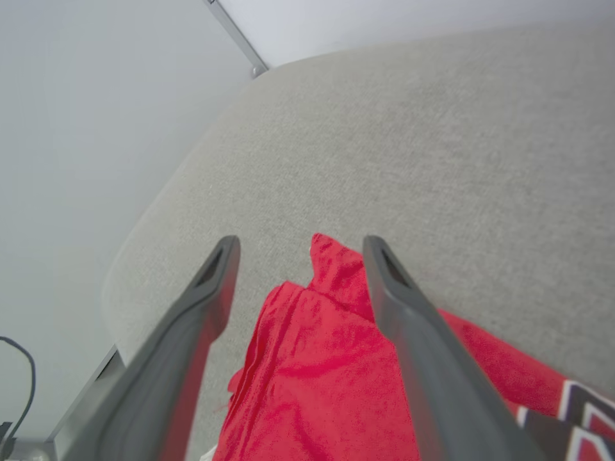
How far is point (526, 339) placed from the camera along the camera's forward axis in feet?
0.500

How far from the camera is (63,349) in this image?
77.6 centimetres

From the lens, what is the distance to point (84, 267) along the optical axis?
2.484 feet

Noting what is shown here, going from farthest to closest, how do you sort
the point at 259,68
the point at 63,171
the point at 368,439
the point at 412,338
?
the point at 259,68 > the point at 63,171 > the point at 368,439 > the point at 412,338

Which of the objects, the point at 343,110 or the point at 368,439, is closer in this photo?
the point at 368,439

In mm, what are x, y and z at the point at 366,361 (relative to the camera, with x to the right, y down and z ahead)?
(29, 66, 158)

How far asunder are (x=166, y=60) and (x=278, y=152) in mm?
587

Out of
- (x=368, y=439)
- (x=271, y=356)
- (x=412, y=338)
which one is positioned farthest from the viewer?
(x=271, y=356)

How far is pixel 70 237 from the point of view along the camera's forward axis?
72.0 cm

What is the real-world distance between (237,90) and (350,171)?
2.409 feet

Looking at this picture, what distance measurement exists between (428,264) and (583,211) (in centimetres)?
8.4

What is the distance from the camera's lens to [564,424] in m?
0.118

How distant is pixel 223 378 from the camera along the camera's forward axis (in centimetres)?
24.7

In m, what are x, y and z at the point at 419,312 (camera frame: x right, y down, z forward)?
(0.027, 0.020, 0.077)

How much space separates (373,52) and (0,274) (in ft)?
2.844

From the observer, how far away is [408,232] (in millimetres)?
217

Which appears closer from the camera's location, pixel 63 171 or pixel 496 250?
pixel 496 250

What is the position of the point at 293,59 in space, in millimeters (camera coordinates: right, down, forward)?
(-38, -455, 821)

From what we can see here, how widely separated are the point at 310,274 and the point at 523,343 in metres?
0.138

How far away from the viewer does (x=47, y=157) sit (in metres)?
0.648

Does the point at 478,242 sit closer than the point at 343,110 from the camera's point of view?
Yes

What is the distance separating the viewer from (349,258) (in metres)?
0.188

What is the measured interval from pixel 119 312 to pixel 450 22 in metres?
0.645
